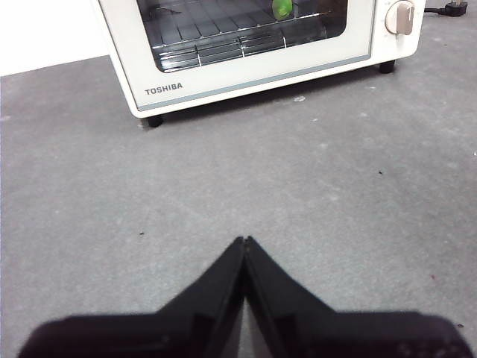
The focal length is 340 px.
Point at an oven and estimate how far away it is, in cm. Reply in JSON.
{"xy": [246, 78], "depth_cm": 40.0}
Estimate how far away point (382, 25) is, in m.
0.397
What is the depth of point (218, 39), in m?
0.376
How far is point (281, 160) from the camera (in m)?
0.342
